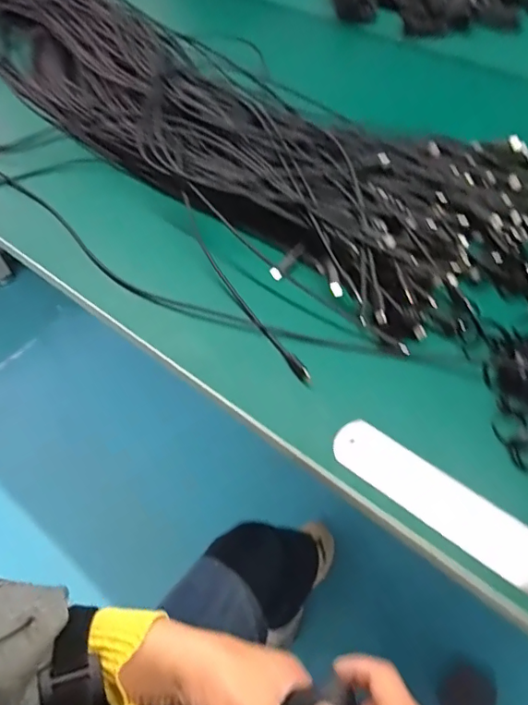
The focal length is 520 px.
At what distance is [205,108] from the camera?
0.62 m

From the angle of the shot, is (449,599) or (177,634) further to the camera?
(449,599)

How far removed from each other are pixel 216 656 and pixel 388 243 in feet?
1.15

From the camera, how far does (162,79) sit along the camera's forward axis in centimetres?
63.7

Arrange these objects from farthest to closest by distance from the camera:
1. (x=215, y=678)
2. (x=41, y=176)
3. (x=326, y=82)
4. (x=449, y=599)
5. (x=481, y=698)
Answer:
(x=449, y=599) > (x=481, y=698) > (x=326, y=82) > (x=41, y=176) > (x=215, y=678)

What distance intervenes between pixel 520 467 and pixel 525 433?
26 millimetres

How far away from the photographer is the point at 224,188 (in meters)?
0.52

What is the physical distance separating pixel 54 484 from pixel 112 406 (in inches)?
13.17

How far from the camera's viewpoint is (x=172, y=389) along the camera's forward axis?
5.891 feet

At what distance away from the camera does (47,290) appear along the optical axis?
1666 mm

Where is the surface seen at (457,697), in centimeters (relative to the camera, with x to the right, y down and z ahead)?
(37.8, 67.3, 97.8)

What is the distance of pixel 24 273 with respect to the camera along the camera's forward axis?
1.63 metres

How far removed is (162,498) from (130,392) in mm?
381

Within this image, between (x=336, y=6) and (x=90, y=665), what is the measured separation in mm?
978

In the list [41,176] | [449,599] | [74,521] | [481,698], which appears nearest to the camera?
[41,176]

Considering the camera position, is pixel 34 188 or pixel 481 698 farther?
pixel 481 698

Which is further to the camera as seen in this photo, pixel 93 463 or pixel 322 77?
pixel 93 463

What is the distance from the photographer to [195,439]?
180.3cm

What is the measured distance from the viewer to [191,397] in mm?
1798

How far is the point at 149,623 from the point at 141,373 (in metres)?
1.51

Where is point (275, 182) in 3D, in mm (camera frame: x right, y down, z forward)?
(12, -163, 513)

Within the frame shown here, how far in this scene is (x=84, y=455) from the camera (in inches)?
70.54

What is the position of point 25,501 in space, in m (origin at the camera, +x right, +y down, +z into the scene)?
(-0.811, 0.510, 1.784)
